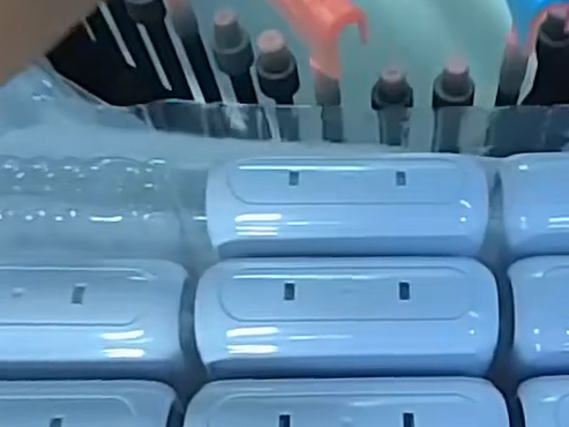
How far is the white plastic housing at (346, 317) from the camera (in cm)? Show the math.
Opposite edges: (194, 317), (498, 317)
Actual size: about 7.7 cm
Size in pixels = 498 - 194 = 304 px
Focal length: about 760 px
Depth = focal length * actual size / size in pixels = 760 * 7.7 / 304 = 19.2 cm
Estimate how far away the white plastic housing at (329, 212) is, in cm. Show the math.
Opposite edges: (205, 207), (489, 203)
Actual size: about 7.6 cm
Size in pixels = sqrt((489 - 205)^2 + (207 - 203)^2) = 284 px
Depth = focal length * actual size / size in pixels = 760 * 7.6 / 284 = 20.3 cm
